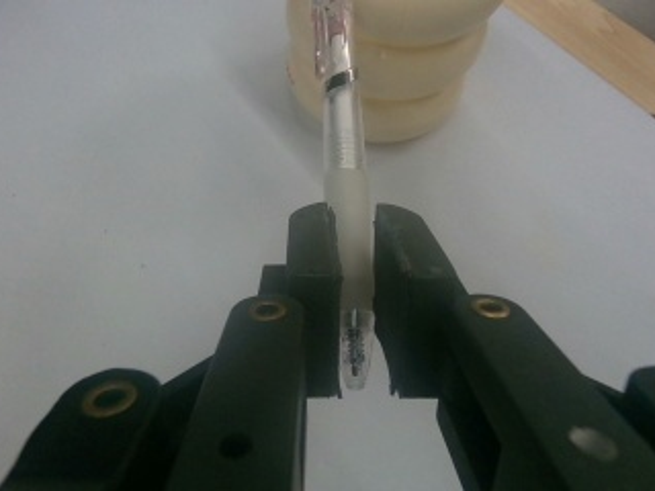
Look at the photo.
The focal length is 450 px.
<question>Tell which is farther away: point x=539, y=350 or the pen located at x=342, y=131.</question>
<answer>The pen located at x=342, y=131.</answer>
<question>What is the depth value of point x=293, y=119? Roughly is fine.</question>
<answer>~26 cm.</answer>
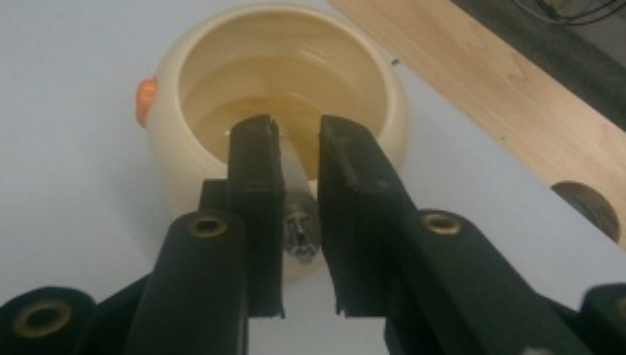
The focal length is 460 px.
<question>Tell which is farther away: point x=522, y=183 or point x=322, y=13.</question>
<answer>Point x=522, y=183.</answer>
<question>What is the depth value of point x=52, y=32? Roughly is fine.</question>
<answer>~28 cm.</answer>
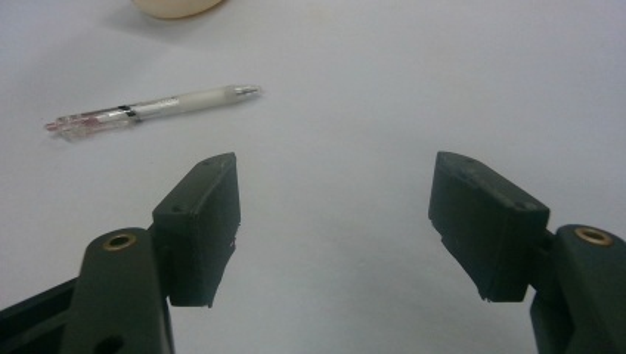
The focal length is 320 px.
<question>Tell which is farther away: the pen located at x=151, y=111 or point x=551, y=106.</question>
<answer>The pen located at x=151, y=111.</answer>
<question>What is the depth value of point x=505, y=83? Roughly is fine.</question>
<answer>~20 cm.</answer>
